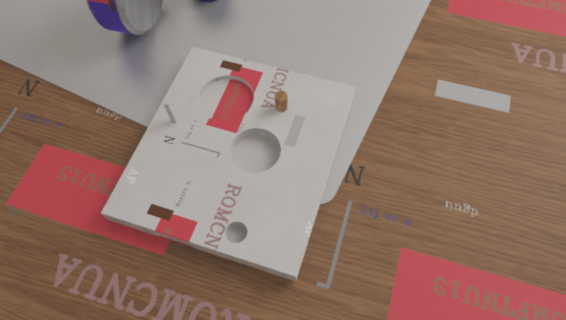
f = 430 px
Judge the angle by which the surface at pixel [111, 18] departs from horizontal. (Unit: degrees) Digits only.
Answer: 90
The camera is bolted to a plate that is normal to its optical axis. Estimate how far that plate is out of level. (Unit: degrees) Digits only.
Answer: 27
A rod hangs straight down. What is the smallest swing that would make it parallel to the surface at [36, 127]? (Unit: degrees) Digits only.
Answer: 90
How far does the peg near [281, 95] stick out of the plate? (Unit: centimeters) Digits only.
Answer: 1.6
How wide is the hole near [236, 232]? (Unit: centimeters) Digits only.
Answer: 1.6
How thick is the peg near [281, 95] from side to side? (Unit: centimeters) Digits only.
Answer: 1.0
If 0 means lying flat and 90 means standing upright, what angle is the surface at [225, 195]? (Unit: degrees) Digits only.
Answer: 0
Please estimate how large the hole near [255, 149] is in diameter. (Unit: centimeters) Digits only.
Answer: 4.0
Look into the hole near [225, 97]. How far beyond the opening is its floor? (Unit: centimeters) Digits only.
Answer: 0.5
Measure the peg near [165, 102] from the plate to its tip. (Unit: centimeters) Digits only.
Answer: 2.7
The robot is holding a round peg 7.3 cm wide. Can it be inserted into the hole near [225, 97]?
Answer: No.
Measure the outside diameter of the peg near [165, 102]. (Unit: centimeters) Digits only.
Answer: 0.5
